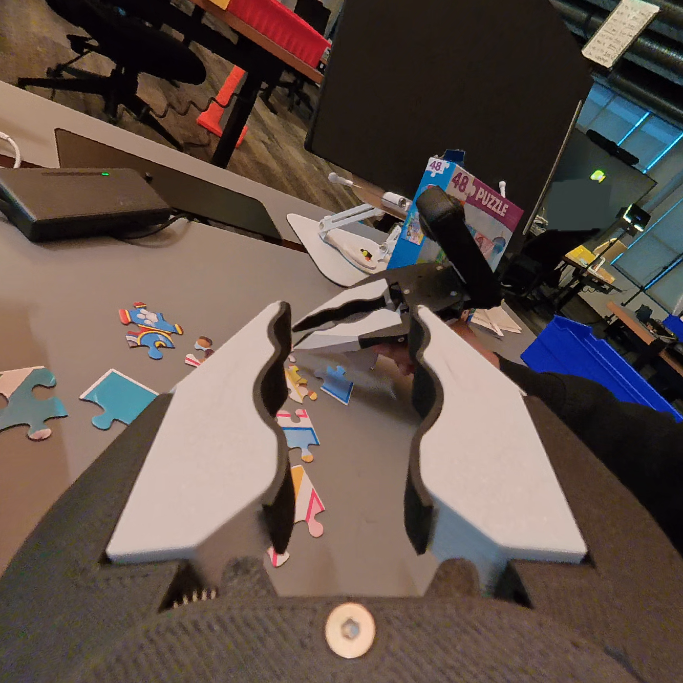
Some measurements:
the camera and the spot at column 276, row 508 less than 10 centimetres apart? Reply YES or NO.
YES.

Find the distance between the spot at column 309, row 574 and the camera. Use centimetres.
25.6 centimetres.

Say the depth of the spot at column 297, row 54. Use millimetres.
1604 millimetres.

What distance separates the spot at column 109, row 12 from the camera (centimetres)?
167.6 centimetres.

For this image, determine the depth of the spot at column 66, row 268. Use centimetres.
32.7 centimetres.

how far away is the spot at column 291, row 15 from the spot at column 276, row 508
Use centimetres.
186.3 centimetres.

